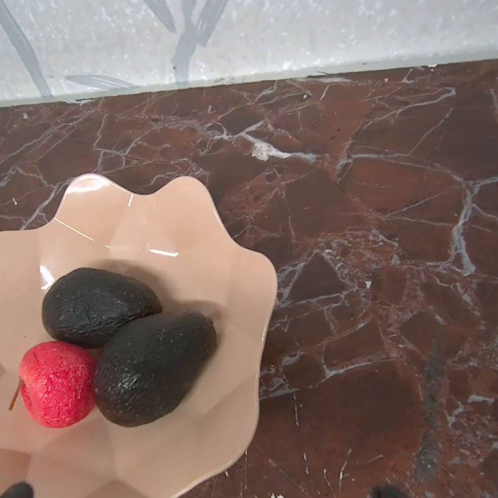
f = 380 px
From the middle of the image, which direction, right or left, should a sideways sweep go so that it reaches the border having never met the avocado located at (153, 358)? Right
Suppose the avocado and the fruit bowl located at (106, 473) traded containers that were each made to measure. Which would end up not fitting, the fruit bowl located at (106, 473) or the avocado? The fruit bowl
For the sentence 'the avocado is ___ than the fruit bowl located at (106, 473)', which word would give a wrong statement, bigger or smaller? Bigger
